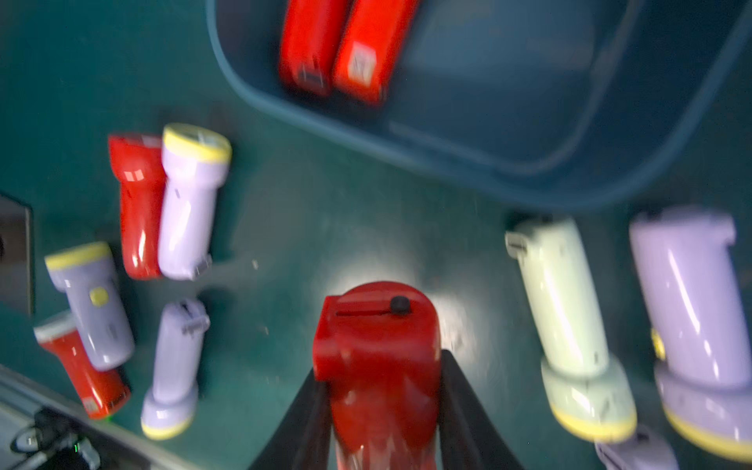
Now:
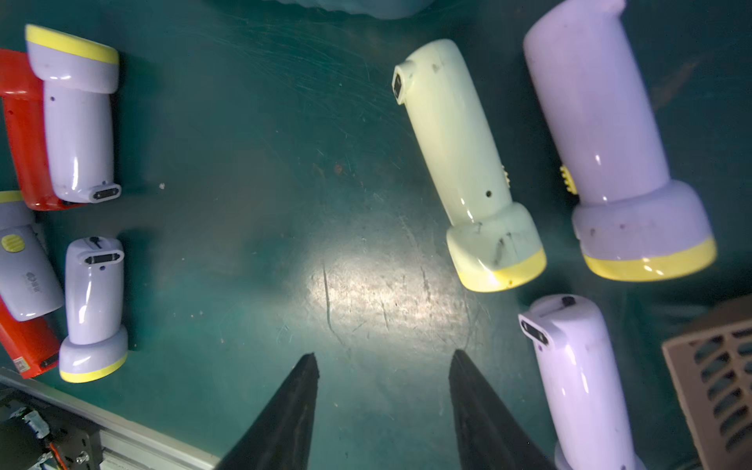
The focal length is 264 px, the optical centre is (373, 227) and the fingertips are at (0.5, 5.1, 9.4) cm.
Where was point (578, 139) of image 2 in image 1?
[678, 326]
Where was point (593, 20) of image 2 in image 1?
[706, 246]
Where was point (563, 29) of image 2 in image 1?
[680, 243]
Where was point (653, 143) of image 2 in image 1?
[741, 345]
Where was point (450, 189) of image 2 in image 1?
[558, 343]
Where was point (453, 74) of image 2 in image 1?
[576, 257]
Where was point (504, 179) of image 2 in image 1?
[605, 341]
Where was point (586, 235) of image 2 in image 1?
[674, 400]
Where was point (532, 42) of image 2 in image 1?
[644, 238]
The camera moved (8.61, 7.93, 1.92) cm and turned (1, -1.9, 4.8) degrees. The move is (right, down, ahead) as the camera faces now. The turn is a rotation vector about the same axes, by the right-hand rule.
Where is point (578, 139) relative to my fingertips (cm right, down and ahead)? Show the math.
Same point in image 1: (678, 326)
Lens distortion: small, but non-square pixels can throw off triangulation
Depth ≈ 12.5 cm
Right of the camera ≈ 9.7 cm
Down from the camera ≈ -3.9 cm
Offset = (right, down, depth) − fingertips = (9.7, -3.9, 12.5) − (0.5, 5.1, 9.4) = (9.2, -9.0, 3.1) cm
Between the fingers? no
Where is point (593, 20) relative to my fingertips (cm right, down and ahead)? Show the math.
Same point in image 1: (706, 246)
Lens distortion: small, but non-square pixels can throw off triangulation
Depth ≈ 11.3 cm
Right of the camera ≈ 9.4 cm
Down from the camera ≈ -8.3 cm
Offset = (right, down, depth) − fingertips = (9.4, -8.3, 11.3) − (0.5, 5.1, 9.4) = (8.9, -13.4, 1.9) cm
Between the fingers? no
